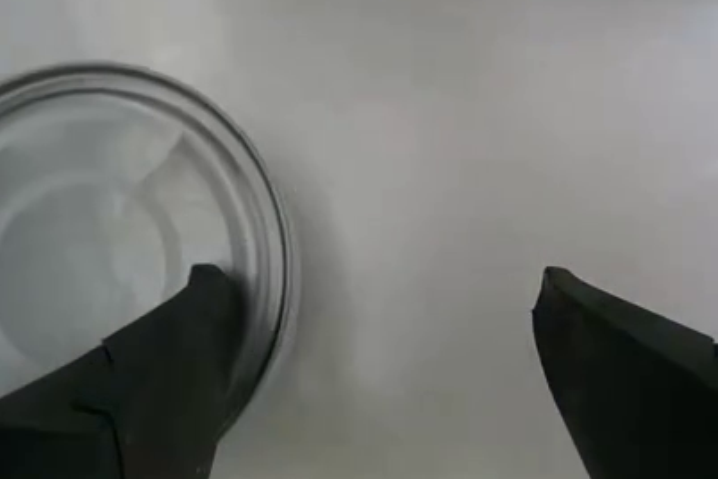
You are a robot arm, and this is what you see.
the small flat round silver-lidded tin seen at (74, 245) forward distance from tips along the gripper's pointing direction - 19 millimeters
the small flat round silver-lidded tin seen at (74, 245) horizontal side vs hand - left
